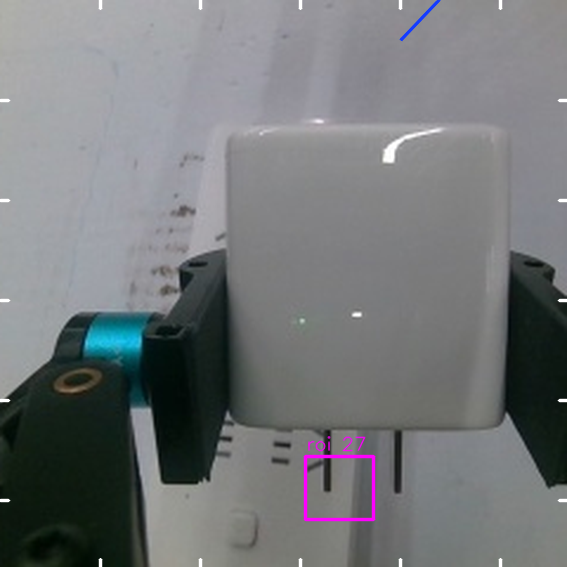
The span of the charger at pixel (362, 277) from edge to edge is 48 millimeters.
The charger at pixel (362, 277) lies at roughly 87 millimeters from the camera.
